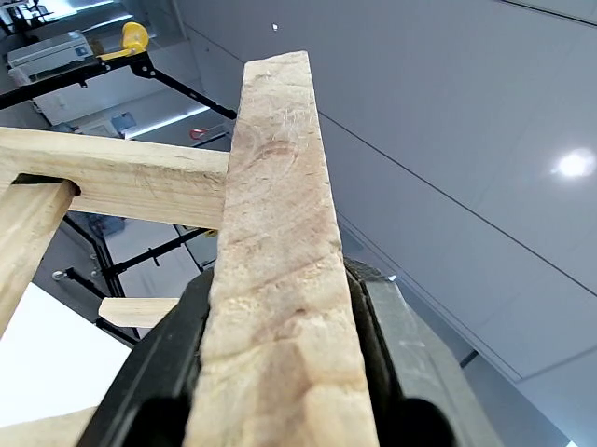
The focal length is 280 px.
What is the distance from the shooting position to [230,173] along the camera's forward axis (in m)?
0.09

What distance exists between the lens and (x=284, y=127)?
10.1 centimetres

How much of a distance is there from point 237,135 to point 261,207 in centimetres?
3.7

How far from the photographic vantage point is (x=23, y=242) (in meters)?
0.11

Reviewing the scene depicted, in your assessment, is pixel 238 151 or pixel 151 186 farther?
pixel 151 186

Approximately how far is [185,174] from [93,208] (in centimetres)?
5.5

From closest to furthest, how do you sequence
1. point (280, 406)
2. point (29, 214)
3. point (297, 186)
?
point (280, 406) < point (297, 186) < point (29, 214)

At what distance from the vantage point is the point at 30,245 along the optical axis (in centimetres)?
10.8

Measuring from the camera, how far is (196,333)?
61 mm

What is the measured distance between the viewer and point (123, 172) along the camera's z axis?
0.392 feet

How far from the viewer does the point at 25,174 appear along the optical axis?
121mm

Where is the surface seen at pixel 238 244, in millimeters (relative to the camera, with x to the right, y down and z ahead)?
(-15, 0, 71)

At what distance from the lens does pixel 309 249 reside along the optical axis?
0.226ft

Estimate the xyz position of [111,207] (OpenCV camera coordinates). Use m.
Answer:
(-0.088, -0.017, 0.134)

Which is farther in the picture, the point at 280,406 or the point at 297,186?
the point at 297,186

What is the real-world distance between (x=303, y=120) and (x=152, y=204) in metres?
0.08

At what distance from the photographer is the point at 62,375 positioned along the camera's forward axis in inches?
16.51

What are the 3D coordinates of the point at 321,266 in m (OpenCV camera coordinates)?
(0.005, 0.005, 0.066)

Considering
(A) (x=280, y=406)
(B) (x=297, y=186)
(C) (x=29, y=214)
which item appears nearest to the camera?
(A) (x=280, y=406)

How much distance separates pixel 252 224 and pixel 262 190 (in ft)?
0.04

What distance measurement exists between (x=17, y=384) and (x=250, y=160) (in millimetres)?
444

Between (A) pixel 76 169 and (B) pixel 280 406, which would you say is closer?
(B) pixel 280 406

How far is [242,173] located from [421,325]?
6.4 centimetres
